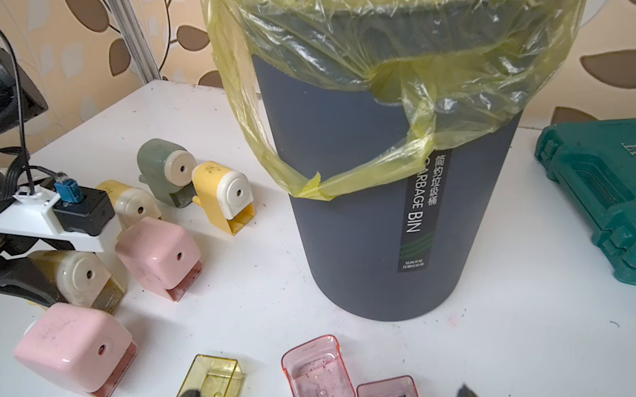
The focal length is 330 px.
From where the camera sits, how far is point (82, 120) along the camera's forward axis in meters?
0.804

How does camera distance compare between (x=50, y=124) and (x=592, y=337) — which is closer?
(x=592, y=337)

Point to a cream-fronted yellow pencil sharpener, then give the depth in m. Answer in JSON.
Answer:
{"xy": [77, 275], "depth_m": 0.345}

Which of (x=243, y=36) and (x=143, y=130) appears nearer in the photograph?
(x=243, y=36)

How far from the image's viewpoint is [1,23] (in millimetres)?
660

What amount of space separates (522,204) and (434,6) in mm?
384

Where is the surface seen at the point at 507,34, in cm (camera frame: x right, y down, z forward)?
(9.0, -7.2, 16.0)

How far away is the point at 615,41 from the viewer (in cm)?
48.4

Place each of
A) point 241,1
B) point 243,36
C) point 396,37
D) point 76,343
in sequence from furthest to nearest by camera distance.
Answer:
point 76,343 → point 243,36 → point 241,1 → point 396,37

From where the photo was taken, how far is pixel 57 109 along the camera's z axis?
759 mm

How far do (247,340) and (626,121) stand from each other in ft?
1.839

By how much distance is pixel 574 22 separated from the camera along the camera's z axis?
0.174 meters

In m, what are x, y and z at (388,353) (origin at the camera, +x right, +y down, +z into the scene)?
(0.072, 0.146, 0.322)

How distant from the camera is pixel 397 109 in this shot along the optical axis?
182 mm

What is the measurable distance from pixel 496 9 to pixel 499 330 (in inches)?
11.34

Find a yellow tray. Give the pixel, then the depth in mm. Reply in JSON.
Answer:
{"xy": [216, 396], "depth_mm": 309}

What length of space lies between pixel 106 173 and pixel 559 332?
0.711 m

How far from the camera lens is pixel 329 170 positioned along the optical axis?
22.1 centimetres

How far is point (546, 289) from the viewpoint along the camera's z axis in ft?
1.152
